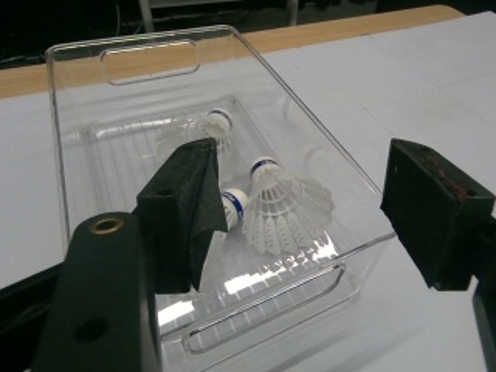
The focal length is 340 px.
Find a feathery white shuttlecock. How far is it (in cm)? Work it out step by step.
Pixel: (290, 205)
Endpoints: (248, 202), (331, 214)
Size in pixels = √((331 - 248)² + (214 - 202)²) = 84 px
Real size ≈ 6.2 cm
Depth = focal length · real size / size in pixels = 340 · 6.2 / 84 = 25.1 cm
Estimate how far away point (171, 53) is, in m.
0.44
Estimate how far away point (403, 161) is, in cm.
9.8
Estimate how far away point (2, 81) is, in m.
0.38
